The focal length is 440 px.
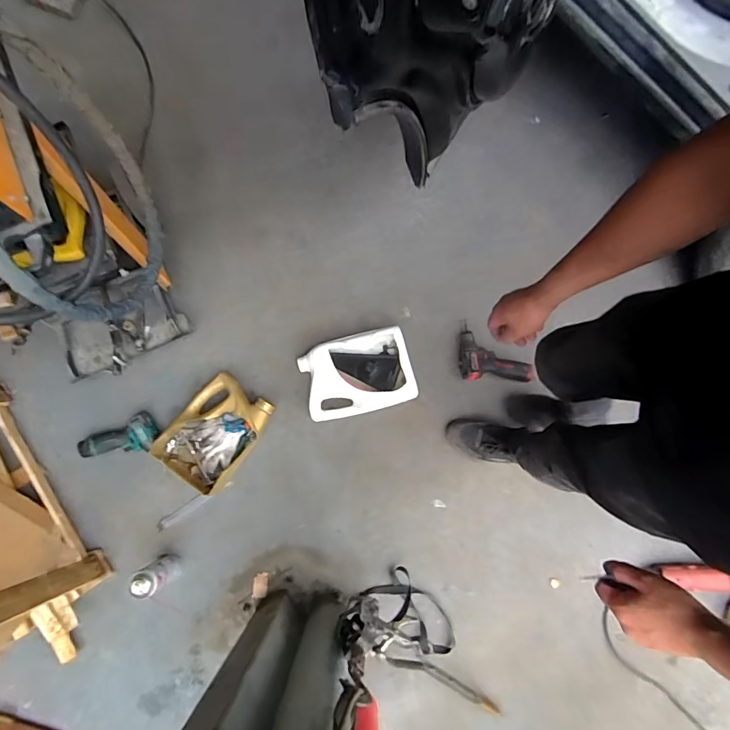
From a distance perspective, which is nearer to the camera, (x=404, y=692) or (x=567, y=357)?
(x=567, y=357)

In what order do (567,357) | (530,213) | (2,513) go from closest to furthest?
(567,357), (2,513), (530,213)

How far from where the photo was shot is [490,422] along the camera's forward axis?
1.24 meters

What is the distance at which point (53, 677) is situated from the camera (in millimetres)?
1134

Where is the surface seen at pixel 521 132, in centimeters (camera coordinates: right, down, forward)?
(50.6, -75.2, 145.3)

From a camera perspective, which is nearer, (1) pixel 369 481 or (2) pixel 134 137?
(1) pixel 369 481

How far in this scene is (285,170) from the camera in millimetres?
1477

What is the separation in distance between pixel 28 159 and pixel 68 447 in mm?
816

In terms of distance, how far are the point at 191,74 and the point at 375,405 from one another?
1.19m

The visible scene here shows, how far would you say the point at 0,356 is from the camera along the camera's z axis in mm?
1258

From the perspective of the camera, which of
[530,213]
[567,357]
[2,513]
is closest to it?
[567,357]

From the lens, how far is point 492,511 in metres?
1.22

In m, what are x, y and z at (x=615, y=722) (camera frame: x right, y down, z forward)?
(0.637, 0.910, 1.114)

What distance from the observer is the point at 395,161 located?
4.763 feet

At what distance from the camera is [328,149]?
1.45 m

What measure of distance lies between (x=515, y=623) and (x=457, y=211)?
119.7 cm

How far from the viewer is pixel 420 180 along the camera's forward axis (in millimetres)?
961

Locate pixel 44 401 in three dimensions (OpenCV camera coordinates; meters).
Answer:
(-0.913, 0.104, 1.240)

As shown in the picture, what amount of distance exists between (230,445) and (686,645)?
1003 millimetres

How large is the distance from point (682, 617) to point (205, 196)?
5.051 ft

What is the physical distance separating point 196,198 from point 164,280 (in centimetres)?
38.4

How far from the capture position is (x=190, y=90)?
1408mm
